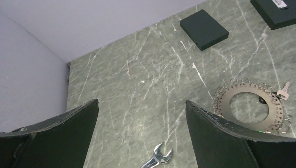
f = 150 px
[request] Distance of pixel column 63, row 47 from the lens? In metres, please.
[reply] 0.671 m
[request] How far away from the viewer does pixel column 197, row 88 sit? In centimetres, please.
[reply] 45.1 cm
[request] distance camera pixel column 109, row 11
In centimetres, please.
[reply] 58.6 cm
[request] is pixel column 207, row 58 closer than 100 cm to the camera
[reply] yes
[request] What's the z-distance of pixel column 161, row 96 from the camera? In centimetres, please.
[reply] 47.7 cm
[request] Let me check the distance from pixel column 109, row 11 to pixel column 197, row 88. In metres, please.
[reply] 0.443 m
